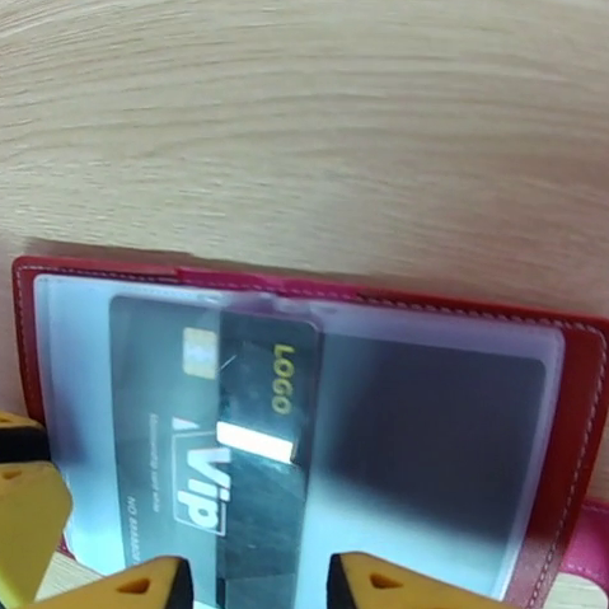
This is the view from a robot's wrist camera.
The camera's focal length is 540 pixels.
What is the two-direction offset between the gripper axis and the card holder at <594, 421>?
The in-plane displacement from the gripper axis to the card holder at <594, 421> amounts to 68 mm right and 23 mm up.
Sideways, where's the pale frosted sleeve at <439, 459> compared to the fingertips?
36 mm right to line up with the pale frosted sleeve at <439, 459>.
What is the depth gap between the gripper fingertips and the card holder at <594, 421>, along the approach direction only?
13 mm in the pointing direction.
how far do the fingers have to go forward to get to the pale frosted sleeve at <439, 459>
21 mm more.
